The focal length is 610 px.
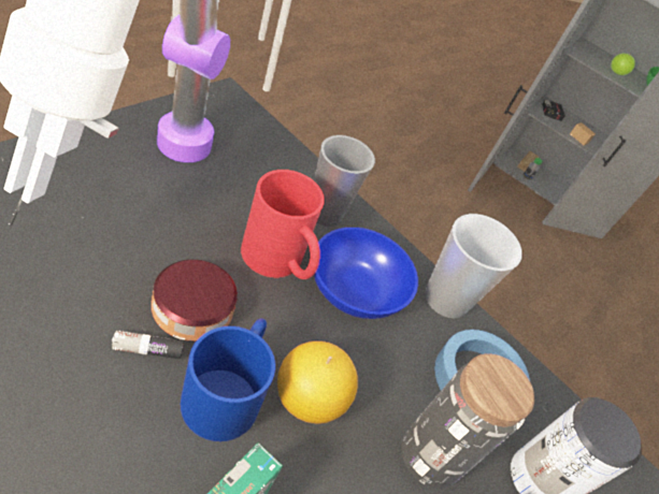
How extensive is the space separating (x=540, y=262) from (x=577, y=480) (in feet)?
5.924

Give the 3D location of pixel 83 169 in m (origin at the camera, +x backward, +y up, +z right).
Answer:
(-0.732, 0.094, -0.296)

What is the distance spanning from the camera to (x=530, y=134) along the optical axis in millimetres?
2644

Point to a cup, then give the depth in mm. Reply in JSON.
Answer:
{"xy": [339, 179], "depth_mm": 712}

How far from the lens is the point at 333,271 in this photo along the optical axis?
72.9 centimetres

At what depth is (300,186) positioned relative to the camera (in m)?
0.689

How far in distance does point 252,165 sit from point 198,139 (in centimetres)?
8.3

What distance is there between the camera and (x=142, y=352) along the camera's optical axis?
588mm

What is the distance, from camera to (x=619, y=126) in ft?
6.744

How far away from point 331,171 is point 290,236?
0.104 meters

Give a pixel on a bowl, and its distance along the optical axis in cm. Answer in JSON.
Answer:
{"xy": [364, 273], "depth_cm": 74.1}

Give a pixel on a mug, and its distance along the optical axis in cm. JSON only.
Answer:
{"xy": [227, 376], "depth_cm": 60.1}

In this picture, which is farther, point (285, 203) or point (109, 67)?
point (285, 203)

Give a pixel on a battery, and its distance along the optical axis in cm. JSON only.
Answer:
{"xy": [147, 345], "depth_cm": 58.6}

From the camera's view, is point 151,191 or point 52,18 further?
point 151,191

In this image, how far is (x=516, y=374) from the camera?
514mm

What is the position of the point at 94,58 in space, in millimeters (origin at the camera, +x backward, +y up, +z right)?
(-417, 129, -161)

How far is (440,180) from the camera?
241.6cm

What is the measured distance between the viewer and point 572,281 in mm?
2238

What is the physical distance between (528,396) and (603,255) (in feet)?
6.885

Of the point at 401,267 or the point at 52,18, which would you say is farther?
the point at 401,267
